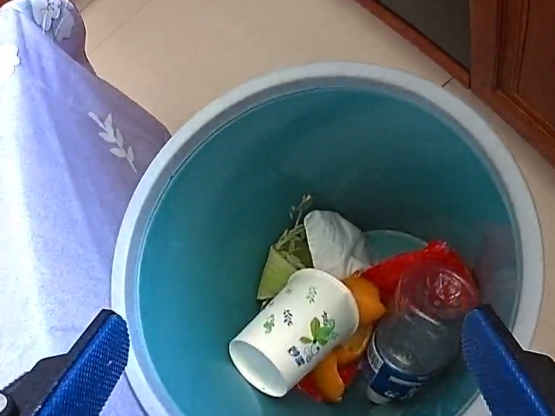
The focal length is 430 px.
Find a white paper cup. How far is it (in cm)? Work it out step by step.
Location: (311, 314)
Endpoints: (242, 376), (343, 284)
Size in the image = √((343 - 242)² + (376 - 284)²) = 137 px
Actual size ≈ 9.9 cm
Distance from the camera = focal length × actual size / size in the image = 430 × 9.9 / 137 = 31.1 cm
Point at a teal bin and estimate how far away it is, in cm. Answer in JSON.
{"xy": [390, 151], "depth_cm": 27.9}
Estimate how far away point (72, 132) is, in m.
0.328
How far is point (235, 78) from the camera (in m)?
0.850
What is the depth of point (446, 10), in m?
0.498
